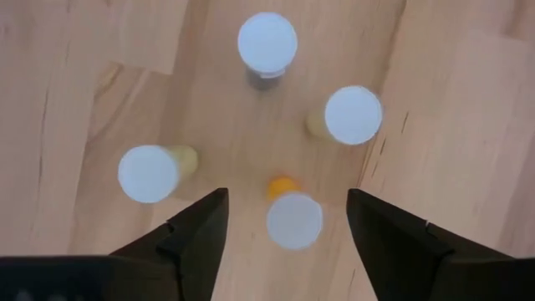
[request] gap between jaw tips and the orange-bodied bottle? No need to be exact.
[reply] 2 cm.
